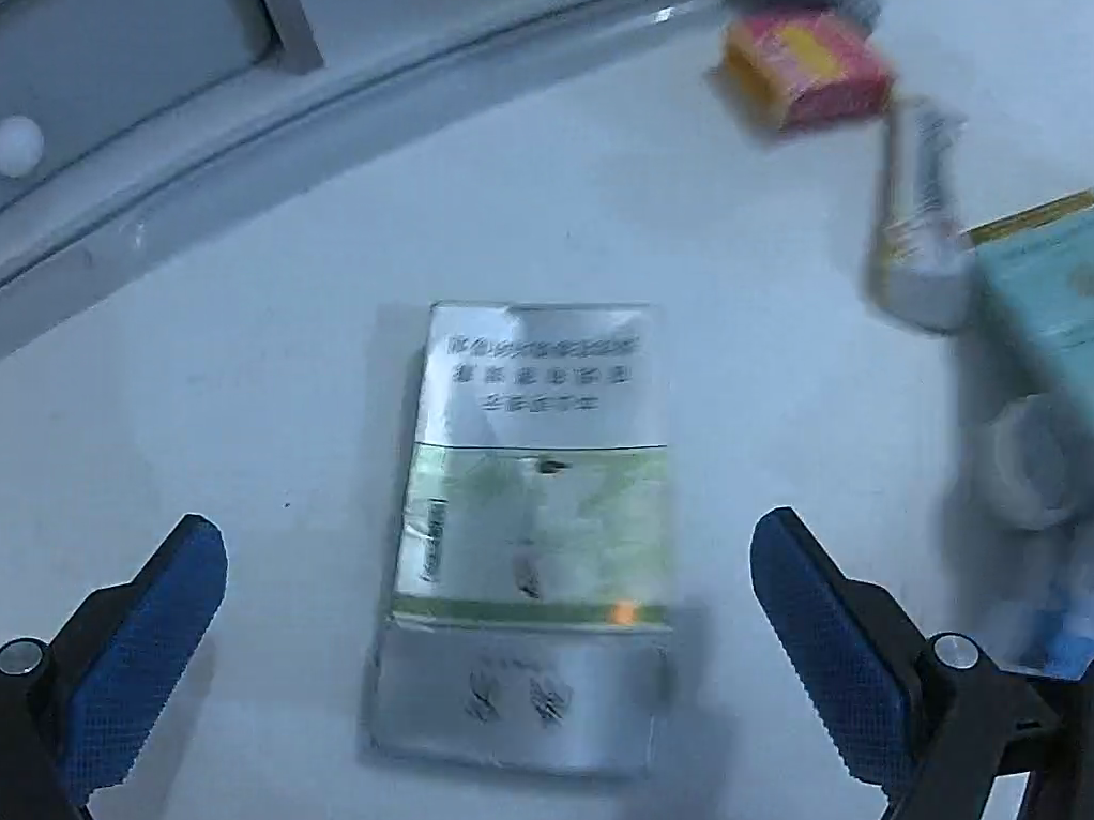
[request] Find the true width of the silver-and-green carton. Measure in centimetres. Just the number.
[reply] 5.5
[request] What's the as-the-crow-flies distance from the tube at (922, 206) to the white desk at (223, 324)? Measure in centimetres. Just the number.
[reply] 20.3
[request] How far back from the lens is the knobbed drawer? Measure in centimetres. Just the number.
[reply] 20.6
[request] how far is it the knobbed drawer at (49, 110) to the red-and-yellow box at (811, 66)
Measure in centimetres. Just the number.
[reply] 27.3
